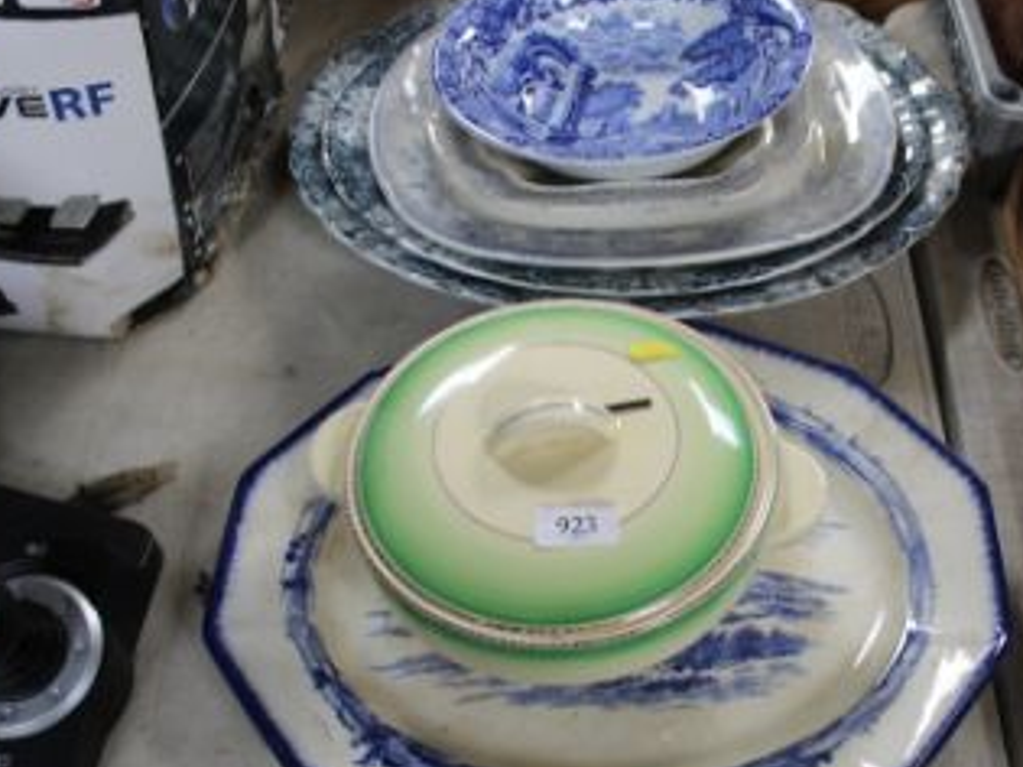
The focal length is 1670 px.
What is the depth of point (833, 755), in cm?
84.1
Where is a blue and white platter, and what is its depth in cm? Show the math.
Position in the image: (667, 726)
Opposite edges: (251, 713), (1005, 622)
Span in pixels = √((1005 − 251)² + (713 − 622)²) = 759 px
Real span ≈ 39.4 cm
Distance from the camera = focal length × real span / span in pixels = 1670 × 39.4 / 759 = 86.7 cm
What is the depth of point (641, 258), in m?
0.979
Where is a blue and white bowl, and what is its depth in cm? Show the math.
Position in the image: (621, 60)
Opposite edges: (436, 76), (810, 40)
Span in pixels = √((810 − 436)² + (76 − 40)²) = 376 px
Real span ≈ 24.4 cm
Distance from the camera = focal length × real span / span in pixels = 1670 × 24.4 / 376 = 108.4 cm
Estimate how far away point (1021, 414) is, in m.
1.043
